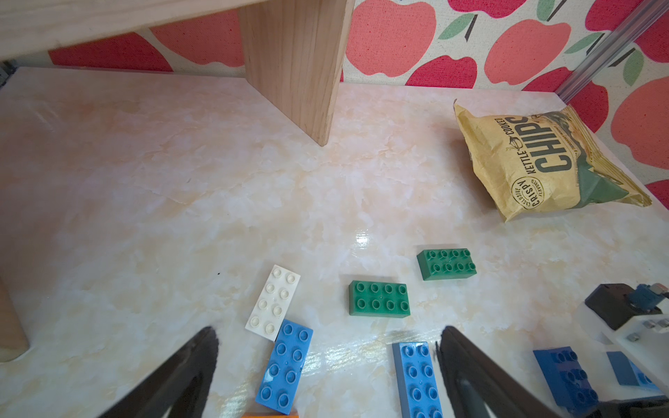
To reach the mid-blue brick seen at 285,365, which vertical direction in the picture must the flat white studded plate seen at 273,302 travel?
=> down
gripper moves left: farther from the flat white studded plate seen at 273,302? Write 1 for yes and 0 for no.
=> 0
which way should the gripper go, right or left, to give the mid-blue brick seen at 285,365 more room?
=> right
